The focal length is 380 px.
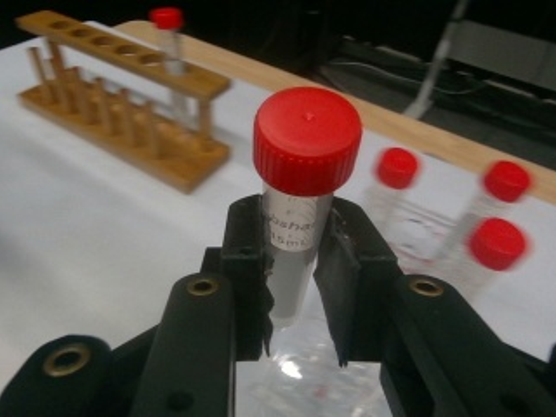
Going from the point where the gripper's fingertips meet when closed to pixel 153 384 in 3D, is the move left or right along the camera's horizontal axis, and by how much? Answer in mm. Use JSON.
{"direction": "left", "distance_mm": 18}

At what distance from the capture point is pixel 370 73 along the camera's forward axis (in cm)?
192.3

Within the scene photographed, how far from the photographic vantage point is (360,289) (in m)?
0.07

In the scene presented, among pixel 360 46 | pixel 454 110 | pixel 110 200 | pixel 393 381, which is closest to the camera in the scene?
pixel 393 381

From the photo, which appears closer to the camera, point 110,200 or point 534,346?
point 534,346

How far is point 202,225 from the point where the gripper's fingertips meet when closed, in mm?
210

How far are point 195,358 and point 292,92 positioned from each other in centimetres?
4.4

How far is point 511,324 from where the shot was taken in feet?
0.92

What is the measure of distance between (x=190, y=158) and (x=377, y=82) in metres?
1.72

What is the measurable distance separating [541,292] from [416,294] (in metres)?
0.30

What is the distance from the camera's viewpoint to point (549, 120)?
1.75 m

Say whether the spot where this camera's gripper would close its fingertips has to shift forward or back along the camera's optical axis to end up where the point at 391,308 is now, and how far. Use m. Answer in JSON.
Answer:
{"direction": "back", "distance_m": 0.040}

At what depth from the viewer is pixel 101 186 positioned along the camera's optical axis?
0.33m

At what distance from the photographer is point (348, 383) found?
16.8 cm

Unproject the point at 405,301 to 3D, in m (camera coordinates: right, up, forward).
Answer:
(0.022, -0.016, 0.068)

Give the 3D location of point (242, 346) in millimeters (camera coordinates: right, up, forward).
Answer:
(-8, -29, 80)

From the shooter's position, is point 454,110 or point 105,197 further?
point 454,110

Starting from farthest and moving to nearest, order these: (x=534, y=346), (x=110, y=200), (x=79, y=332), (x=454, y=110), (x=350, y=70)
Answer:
(x=350, y=70) → (x=454, y=110) → (x=110, y=200) → (x=534, y=346) → (x=79, y=332)

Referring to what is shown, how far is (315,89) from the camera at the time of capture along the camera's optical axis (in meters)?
0.06

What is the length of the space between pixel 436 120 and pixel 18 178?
1.66 meters

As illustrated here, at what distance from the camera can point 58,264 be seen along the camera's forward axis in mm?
268

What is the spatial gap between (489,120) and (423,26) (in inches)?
24.84

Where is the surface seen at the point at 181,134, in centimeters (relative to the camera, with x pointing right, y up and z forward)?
(-9.6, 7.3, 36.9)

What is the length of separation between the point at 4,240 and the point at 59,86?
167mm

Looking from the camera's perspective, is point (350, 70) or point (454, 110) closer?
point (454, 110)

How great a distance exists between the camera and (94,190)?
1.069 feet

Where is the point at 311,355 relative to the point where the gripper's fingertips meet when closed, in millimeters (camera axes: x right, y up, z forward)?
(14, -61, 63)
